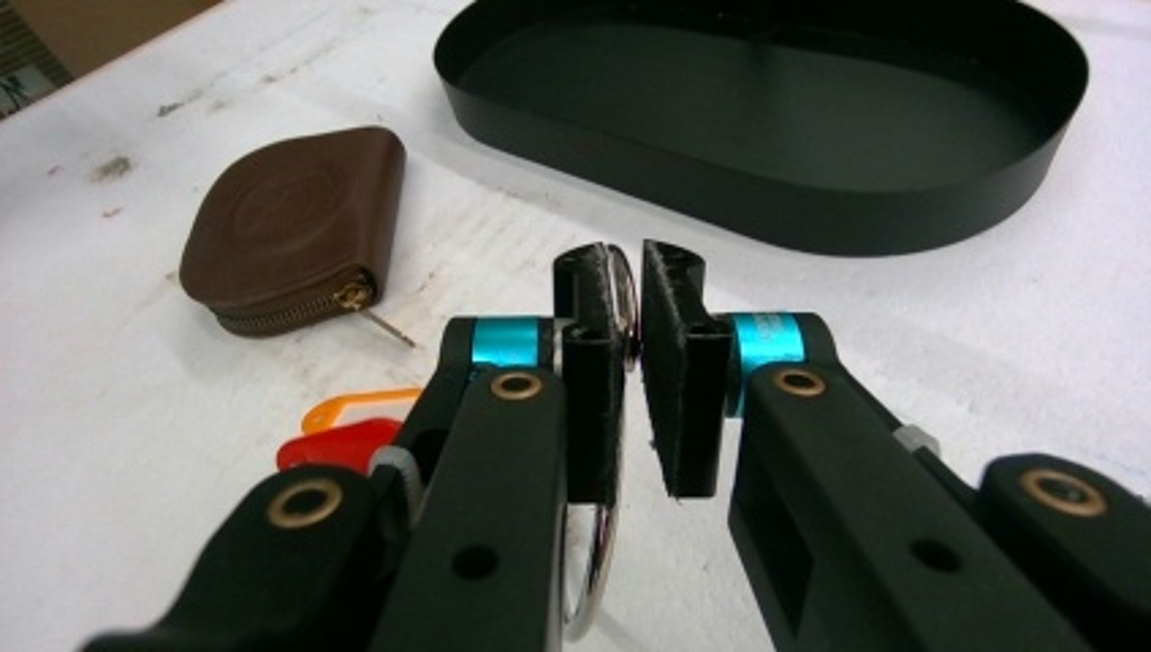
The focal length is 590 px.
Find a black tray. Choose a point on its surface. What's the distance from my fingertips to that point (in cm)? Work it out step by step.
Where the fingertips would meet: at (621, 359), depth: about 11.2 cm
Black tray: at (758, 110), depth: about 27.3 cm
Forward = object depth - fingertip depth = 27.3 - 11.2 = 16.1 cm
Right of the fingertips: about 7.6 cm
Down from the fingertips: about -10.6 cm
Distance = sqrt(forward^2 + right^2 + down^2) = sqrt(16.1^2 + 7.6^2 + (-10.6)^2) = 20.7 cm
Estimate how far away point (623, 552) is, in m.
0.16
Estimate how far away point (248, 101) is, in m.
0.39
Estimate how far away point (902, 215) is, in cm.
19.2
